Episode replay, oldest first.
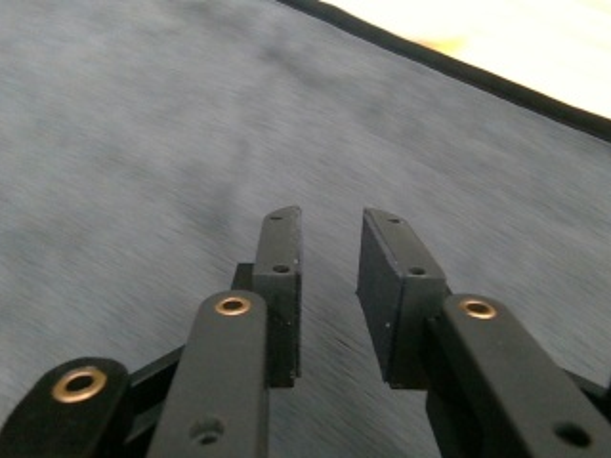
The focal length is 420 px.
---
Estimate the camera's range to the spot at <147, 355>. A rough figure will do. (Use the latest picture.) 0.13 meters.
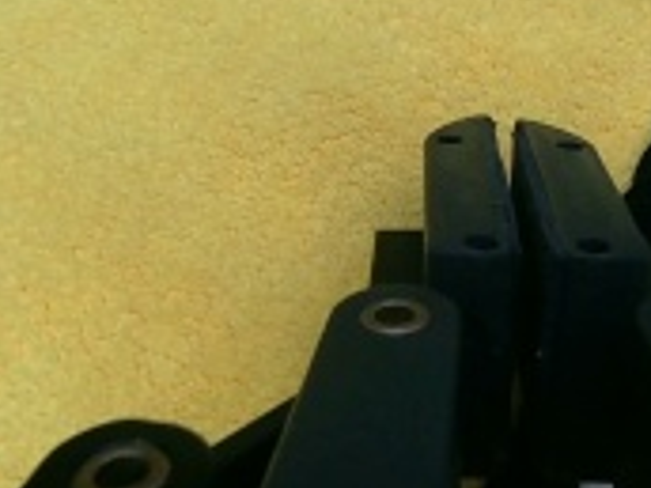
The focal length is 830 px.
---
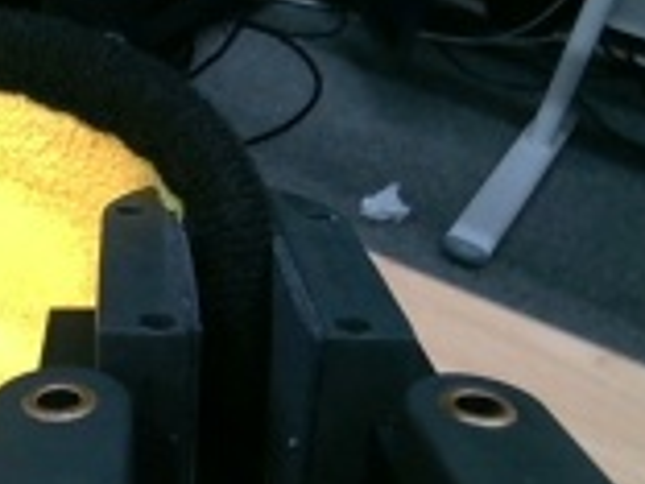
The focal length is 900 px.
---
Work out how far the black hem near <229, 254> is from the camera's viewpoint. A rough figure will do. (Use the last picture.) 0.10 meters.
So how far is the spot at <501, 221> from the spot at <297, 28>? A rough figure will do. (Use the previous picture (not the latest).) 0.05 meters.
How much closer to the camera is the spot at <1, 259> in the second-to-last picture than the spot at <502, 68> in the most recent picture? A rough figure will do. 1.74 meters.
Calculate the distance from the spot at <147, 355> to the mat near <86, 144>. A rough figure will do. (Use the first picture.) 0.10 meters.
